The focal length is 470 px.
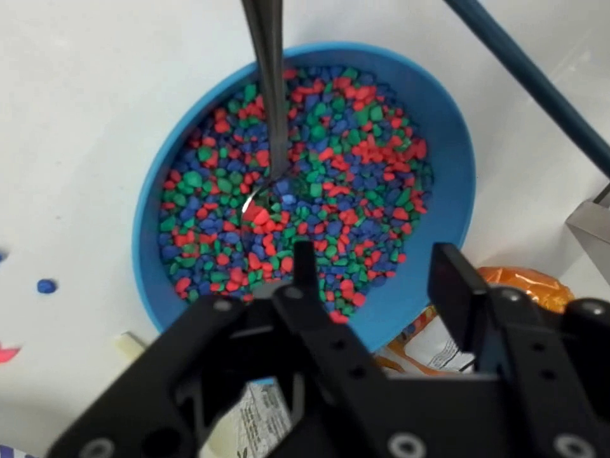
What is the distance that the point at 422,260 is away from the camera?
287 mm

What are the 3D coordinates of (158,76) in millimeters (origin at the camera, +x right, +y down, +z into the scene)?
(-71, -74, 223)

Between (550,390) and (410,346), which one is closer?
(550,390)

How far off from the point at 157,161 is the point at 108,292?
0.388ft

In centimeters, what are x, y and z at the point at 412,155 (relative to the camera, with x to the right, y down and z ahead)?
(6.0, -4.1, 26.5)

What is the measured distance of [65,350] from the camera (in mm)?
269

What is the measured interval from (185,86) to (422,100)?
119 millimetres

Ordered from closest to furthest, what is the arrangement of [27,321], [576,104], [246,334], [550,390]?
[550,390]
[246,334]
[27,321]
[576,104]

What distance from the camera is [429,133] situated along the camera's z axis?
25.9 centimetres

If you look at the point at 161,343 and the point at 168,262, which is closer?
the point at 161,343

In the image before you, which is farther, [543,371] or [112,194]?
[112,194]

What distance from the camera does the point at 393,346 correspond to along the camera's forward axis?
13.73 inches

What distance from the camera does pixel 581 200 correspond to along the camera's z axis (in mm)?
375

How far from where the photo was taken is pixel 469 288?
13.9cm

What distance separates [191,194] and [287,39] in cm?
9.3

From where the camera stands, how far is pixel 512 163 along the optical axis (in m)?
0.330

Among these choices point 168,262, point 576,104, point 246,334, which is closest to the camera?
point 246,334

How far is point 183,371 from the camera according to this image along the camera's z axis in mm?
93

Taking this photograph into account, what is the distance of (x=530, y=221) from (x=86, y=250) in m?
0.314

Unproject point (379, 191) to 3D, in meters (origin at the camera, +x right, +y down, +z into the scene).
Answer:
(0.042, -0.021, 0.270)

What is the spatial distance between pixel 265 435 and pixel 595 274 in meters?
0.340

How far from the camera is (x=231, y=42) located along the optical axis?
22.9 cm

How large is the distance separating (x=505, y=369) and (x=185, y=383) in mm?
65
